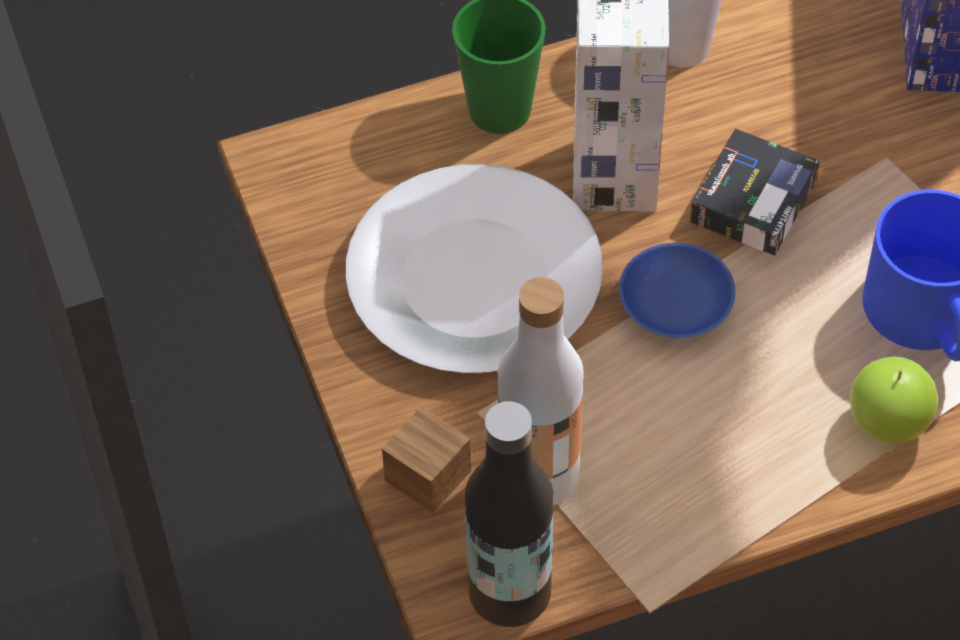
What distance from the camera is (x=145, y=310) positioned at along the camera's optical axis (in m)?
2.623

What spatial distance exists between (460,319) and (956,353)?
1.249 ft

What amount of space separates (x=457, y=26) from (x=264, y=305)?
814 mm

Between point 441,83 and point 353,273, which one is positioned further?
point 441,83

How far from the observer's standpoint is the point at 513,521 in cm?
155.8

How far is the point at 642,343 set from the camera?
1812mm

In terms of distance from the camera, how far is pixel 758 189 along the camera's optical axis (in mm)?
1861

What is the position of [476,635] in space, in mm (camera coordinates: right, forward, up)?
(-3, 1674, -226)

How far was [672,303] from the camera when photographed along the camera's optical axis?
182.8cm

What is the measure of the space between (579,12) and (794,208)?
0.252m

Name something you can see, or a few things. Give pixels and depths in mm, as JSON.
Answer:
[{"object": "box", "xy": [754, 191], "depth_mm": 1860}, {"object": "bowl", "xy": [677, 290], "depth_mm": 1835}]

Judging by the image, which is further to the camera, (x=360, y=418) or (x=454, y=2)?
(x=454, y=2)

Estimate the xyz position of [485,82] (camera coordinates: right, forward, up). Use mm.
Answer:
(4, 1872, 190)

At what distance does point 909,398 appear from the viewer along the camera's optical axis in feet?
5.621

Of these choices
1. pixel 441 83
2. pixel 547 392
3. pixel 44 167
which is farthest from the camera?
pixel 441 83

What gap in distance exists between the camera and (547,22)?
9.377ft

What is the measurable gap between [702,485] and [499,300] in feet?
0.741

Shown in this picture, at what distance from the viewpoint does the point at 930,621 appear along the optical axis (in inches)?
94.05
